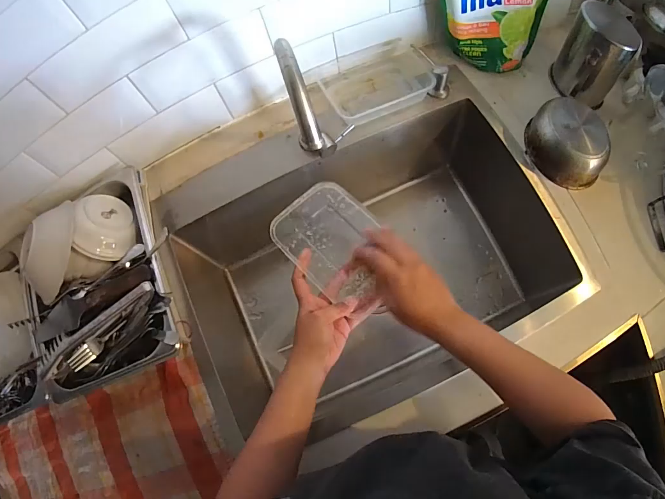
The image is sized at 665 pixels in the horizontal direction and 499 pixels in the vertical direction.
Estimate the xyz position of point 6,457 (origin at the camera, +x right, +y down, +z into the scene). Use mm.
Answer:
(-632, 396, 488)

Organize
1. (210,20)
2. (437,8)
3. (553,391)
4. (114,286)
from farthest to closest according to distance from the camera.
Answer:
(437,8)
(114,286)
(210,20)
(553,391)

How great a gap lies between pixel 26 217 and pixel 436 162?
81.1cm

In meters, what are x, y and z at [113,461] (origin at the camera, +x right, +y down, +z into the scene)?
(-0.340, 0.329, 0.482)

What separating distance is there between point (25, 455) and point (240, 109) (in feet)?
2.46

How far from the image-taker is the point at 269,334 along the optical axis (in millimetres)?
728

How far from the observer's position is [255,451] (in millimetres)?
386

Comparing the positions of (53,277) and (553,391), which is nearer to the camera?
(553,391)

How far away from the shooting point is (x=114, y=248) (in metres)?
0.53

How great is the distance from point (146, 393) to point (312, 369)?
27.6cm

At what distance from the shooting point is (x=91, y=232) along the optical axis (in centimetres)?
49.9

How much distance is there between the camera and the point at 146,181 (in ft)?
2.04

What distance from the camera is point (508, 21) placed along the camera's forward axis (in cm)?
53.1

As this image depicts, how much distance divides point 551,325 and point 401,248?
10.76 inches

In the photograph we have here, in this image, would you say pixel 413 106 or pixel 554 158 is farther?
pixel 413 106

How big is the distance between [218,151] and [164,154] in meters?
0.10

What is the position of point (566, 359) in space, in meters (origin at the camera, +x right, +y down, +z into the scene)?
(0.357, 0.153, 0.501)

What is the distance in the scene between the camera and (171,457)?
484mm

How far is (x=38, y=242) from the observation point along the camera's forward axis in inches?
17.75

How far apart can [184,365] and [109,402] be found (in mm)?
156

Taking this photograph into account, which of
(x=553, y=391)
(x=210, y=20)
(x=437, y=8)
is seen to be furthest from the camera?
(x=437, y=8)

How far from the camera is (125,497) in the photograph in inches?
18.23
